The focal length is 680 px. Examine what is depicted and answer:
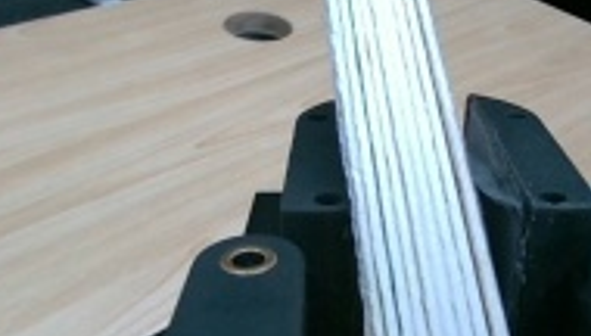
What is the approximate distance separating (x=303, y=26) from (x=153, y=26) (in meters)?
0.10

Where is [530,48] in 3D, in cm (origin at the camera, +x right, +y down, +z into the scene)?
(18.2, -9.3, 50.6)

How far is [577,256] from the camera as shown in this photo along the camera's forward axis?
7.7 centimetres

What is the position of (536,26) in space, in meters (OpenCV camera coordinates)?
(0.200, -0.117, 0.539)

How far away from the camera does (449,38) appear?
506 millimetres

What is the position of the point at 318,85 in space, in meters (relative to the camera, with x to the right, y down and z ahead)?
(0.016, -0.052, 0.430)

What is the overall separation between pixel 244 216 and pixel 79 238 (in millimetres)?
73

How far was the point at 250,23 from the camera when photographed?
49.6cm

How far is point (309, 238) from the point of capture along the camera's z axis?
0.262 feet

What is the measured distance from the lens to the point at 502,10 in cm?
56.0

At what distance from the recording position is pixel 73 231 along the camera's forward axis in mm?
309

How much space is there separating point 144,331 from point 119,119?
0.15 m

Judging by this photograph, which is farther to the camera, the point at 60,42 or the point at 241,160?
the point at 60,42

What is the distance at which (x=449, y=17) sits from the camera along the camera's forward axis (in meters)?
0.54

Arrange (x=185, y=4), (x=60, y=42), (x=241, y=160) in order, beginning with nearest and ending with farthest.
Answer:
(x=241, y=160), (x=60, y=42), (x=185, y=4)

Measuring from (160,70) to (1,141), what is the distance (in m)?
0.11

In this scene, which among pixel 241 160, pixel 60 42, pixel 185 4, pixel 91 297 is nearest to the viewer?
pixel 91 297

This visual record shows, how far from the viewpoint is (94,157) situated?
35.3cm

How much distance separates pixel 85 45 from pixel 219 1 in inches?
4.57

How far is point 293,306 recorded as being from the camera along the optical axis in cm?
6.4

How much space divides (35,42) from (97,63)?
48 millimetres

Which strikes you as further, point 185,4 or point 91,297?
point 185,4
